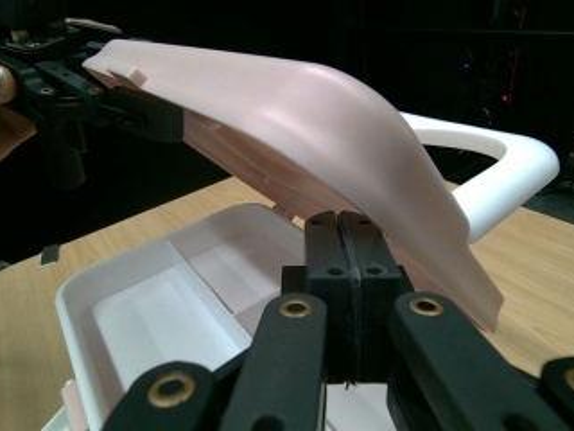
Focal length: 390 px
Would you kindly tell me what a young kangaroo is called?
A joey

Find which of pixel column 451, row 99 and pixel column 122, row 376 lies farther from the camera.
Pixel column 451, row 99.

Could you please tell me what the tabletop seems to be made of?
Light-coloured wood

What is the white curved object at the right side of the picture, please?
A handle

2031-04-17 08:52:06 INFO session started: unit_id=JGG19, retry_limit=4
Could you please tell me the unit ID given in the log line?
JGG19

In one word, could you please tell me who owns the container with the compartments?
Unknown

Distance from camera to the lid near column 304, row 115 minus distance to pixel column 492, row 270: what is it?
-12.3 inches.

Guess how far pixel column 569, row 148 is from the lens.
71.1 inches.

